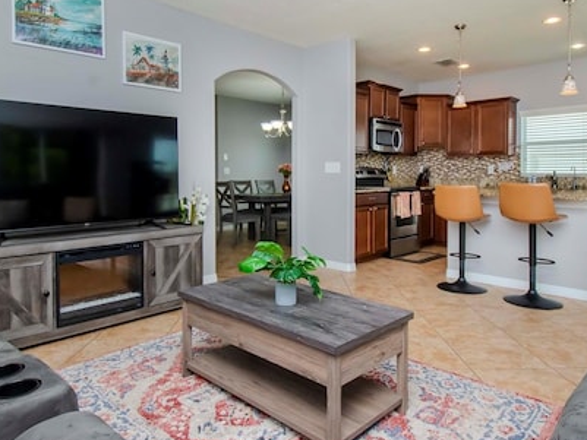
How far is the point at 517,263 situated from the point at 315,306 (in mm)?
3039

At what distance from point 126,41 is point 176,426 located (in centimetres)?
314

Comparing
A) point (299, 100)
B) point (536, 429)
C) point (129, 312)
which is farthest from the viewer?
point (299, 100)

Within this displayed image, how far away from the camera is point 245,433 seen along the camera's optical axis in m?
2.01

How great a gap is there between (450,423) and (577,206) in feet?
9.23

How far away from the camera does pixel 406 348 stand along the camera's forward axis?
212 centimetres

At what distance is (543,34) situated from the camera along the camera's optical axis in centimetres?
477

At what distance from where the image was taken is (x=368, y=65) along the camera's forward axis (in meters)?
6.30

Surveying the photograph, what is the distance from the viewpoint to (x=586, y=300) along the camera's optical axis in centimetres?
398

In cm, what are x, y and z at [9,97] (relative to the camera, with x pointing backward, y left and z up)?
(-315, 209, 91)

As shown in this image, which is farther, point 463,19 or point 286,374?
point 463,19

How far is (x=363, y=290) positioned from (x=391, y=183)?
2957 millimetres

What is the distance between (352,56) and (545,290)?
3210mm

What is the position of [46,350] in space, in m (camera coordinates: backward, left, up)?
(-2.98, 1.65, -0.86)

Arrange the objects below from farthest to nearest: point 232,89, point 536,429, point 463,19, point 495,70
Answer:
point 232,89 > point 495,70 > point 463,19 > point 536,429

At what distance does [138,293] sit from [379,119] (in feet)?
13.3

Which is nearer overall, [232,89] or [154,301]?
[154,301]

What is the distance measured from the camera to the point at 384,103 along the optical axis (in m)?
6.20

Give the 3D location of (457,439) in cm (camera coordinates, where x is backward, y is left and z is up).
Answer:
(-197, -72, -95)

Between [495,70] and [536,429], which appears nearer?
[536,429]

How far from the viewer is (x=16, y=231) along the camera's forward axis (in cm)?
306

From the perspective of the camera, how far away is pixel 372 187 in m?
5.79

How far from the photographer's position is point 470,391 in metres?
2.39
